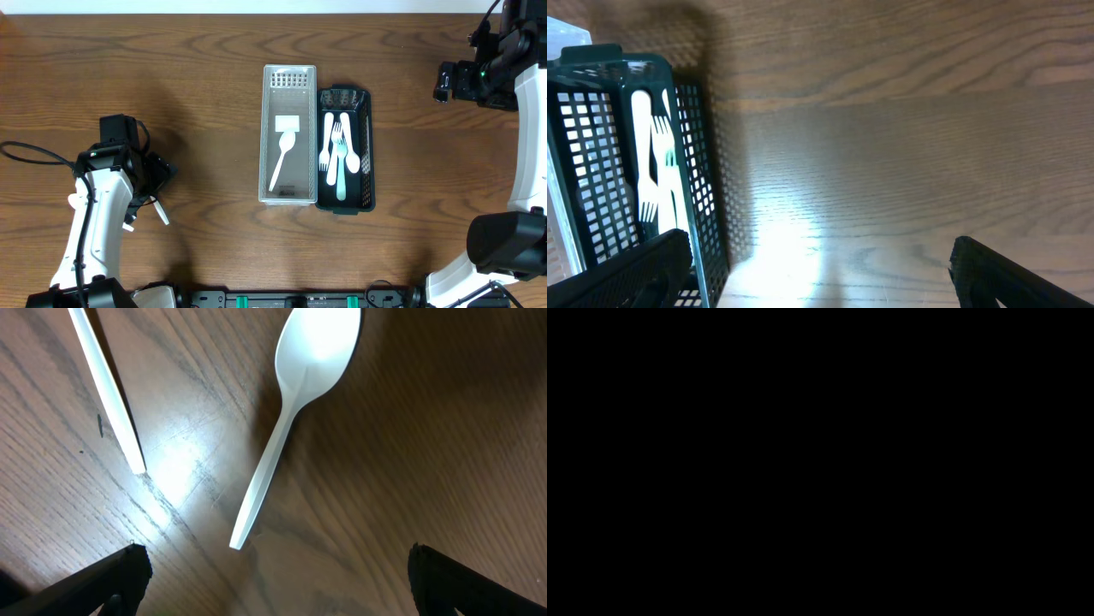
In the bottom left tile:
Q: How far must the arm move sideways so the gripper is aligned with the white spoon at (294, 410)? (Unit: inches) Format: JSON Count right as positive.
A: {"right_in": 0.4}
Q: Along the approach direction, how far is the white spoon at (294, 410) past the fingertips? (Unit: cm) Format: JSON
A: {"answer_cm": 8.6}
